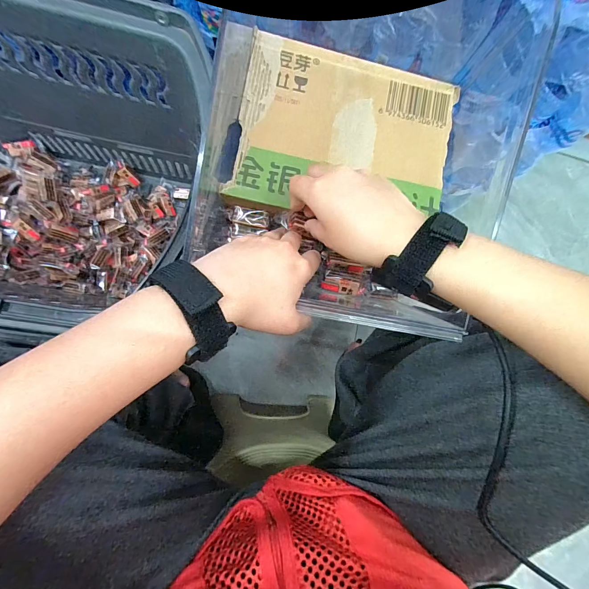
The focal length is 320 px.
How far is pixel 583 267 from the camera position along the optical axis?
840 millimetres

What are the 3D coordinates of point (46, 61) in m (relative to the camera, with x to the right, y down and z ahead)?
(-0.318, -0.299, 0.405)

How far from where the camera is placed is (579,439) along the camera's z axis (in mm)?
215

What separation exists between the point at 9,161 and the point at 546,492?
86.8 cm

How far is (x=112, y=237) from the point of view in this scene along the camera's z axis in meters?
0.584

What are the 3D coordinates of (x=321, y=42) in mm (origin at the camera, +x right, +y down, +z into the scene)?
(32, -297, 372)

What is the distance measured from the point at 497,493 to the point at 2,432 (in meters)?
0.318

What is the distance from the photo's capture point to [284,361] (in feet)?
2.308

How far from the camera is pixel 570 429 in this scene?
0.715ft

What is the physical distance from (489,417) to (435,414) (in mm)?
47

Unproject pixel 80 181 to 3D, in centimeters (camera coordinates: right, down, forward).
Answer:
(-41.1, -21.7, 60.7)

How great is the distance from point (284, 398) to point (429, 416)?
44.6cm

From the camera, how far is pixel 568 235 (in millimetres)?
823

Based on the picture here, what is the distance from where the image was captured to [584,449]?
21.4 centimetres

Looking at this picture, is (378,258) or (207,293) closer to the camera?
(207,293)

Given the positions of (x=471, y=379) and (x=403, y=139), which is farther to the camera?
(x=403, y=139)

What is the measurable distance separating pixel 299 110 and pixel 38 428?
33.4 centimetres

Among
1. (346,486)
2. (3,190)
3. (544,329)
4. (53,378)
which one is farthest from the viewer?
(3,190)

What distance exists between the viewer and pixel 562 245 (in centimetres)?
82.3

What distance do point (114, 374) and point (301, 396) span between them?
58.3 cm

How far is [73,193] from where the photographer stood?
0.563 meters

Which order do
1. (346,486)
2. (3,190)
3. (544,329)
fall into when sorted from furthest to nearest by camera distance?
(3,190) → (346,486) → (544,329)

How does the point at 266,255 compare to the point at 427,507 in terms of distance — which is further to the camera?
the point at 427,507
